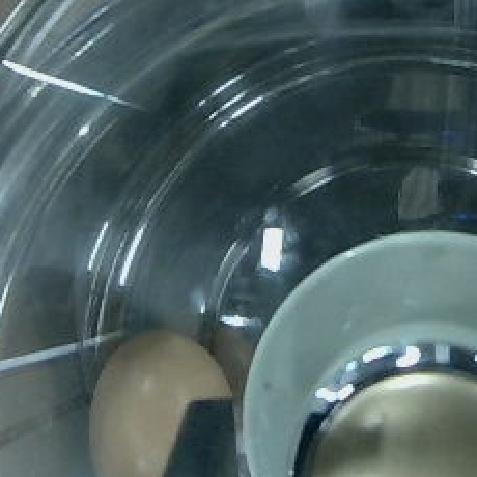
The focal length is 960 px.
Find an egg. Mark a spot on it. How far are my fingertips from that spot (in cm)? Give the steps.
Where the fingertips would meet: pixel (409, 444), depth ~ 16.0 cm
Egg: pixel (160, 372), depth ~ 26.2 cm
Forward = object depth - fingertip depth = 26.2 - 16.0 = 10.2 cm
Right of the fingertips ~ -6.0 cm
Down from the fingertips ~ 1.7 cm
Distance = sqrt(forward**2 + right**2 + down**2) = sqrt(10.2**2 + (-6.0)**2 + 1.7**2) = 12.0 cm
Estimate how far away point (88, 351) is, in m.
0.25
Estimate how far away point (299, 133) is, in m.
0.25
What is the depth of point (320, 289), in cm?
16.7
